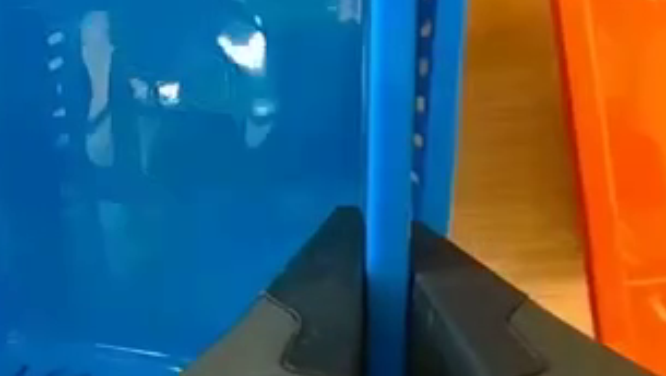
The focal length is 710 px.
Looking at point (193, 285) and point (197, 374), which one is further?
point (193, 285)

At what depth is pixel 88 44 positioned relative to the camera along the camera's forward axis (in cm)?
17.9

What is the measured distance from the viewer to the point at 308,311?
7.3cm

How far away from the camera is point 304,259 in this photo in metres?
0.086

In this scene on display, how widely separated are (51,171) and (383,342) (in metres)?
0.134

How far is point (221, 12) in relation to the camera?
0.172 metres

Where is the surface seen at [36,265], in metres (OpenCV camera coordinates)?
(-0.083, 0.021, 0.197)

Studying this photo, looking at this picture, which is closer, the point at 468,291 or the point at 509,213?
the point at 468,291

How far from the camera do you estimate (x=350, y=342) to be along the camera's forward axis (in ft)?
0.221

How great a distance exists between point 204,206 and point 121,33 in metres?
0.050

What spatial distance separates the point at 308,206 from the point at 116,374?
71 mm

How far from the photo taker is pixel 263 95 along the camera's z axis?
176 mm

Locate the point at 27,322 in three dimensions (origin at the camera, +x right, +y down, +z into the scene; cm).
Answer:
(-8.7, 3.8, 20.2)

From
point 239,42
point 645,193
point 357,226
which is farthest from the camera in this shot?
point 645,193

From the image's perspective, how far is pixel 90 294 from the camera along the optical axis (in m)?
0.197

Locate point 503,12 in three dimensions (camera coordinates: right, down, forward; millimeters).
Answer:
(50, -51, 204)

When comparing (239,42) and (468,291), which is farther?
(239,42)

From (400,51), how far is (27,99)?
0.139 m

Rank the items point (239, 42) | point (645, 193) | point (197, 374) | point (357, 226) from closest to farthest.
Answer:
point (197, 374), point (357, 226), point (239, 42), point (645, 193)

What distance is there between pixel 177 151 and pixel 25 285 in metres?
0.061

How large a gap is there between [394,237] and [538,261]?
0.141 m

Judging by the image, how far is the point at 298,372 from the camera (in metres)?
0.061

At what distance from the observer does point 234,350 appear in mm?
65
